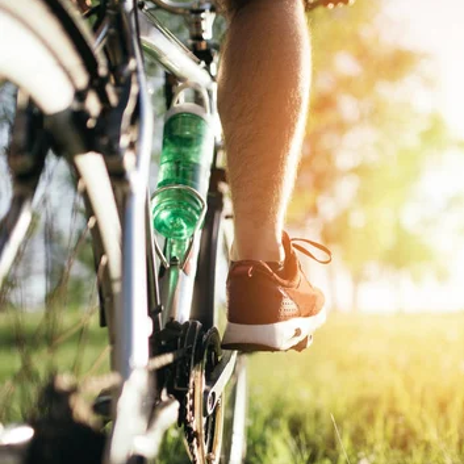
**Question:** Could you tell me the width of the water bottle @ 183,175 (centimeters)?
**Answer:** 6.8 centimeters

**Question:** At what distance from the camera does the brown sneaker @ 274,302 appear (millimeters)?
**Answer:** 1495 millimeters

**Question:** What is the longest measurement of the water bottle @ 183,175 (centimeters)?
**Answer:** 21.5 centimeters

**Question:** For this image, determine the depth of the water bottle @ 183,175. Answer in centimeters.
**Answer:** 155.3 centimeters

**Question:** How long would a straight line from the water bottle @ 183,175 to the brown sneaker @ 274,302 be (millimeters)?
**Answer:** 224 millimeters

